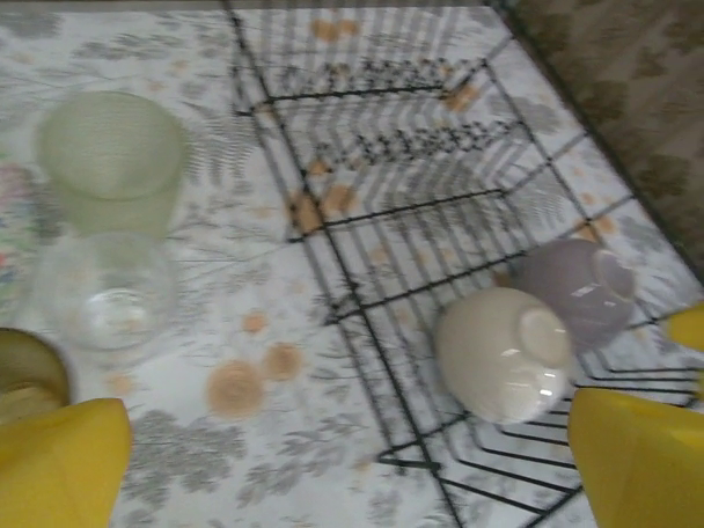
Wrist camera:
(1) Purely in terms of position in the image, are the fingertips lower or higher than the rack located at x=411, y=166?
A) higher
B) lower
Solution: B) lower
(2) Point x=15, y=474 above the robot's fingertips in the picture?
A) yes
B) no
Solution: B) no
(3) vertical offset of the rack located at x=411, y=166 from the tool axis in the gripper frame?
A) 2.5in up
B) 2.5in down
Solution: B) 2.5in down
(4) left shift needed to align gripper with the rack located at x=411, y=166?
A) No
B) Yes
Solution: A) No
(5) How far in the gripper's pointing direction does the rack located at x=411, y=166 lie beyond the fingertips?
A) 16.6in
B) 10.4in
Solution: A) 16.6in
